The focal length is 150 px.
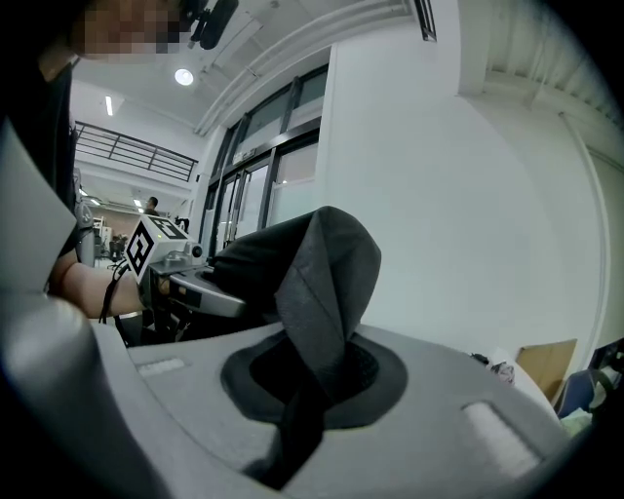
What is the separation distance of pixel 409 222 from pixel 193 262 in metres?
0.909

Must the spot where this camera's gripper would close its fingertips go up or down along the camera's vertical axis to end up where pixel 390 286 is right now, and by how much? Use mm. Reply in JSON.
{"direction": "down", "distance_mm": 170}

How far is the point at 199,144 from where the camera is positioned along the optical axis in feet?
10.836

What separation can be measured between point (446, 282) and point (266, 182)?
2.012 m

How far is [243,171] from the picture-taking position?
2.157 metres

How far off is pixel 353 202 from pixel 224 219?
2.391m

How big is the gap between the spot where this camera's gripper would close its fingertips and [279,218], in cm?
169.0

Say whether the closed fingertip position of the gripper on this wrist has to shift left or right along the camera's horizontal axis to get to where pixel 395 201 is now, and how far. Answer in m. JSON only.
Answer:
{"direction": "right", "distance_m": 0.484}

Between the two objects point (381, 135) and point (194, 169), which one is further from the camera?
point (194, 169)

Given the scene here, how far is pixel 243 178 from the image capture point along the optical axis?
2.168m

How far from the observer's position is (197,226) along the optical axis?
296.3 cm

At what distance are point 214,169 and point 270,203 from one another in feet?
9.062

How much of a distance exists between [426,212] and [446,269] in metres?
0.318

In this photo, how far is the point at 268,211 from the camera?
5.850ft

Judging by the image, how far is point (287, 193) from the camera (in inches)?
66.38

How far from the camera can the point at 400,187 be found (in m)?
0.764

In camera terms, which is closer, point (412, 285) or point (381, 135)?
point (412, 285)

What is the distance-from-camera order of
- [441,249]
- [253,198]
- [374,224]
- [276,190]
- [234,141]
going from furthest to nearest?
[234,141]
[253,198]
[276,190]
[374,224]
[441,249]

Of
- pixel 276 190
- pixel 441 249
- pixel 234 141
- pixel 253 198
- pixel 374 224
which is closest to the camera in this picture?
pixel 441 249

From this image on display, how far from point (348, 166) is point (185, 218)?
12.214 feet

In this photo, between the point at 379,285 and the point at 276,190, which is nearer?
the point at 379,285

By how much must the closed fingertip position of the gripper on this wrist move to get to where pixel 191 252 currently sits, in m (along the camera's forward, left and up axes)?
(0.085, 0.183, 0.042)

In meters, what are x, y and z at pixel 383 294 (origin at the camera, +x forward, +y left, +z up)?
(0.763, -0.395, -0.276)

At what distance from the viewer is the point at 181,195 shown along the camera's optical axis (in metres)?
3.239

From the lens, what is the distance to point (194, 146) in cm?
320.8

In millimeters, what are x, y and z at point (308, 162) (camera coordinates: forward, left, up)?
(1594, 58, 985)

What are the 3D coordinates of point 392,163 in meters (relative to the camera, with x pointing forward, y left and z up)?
(0.793, -0.497, 0.522)
